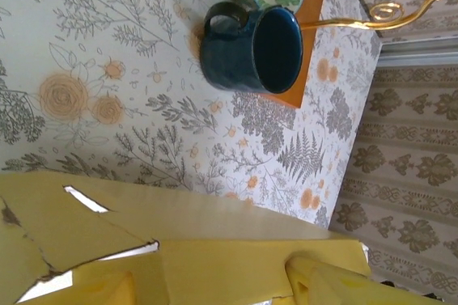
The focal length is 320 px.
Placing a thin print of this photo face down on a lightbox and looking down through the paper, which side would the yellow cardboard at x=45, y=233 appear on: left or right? right
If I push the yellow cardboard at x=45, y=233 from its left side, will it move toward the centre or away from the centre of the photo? toward the centre
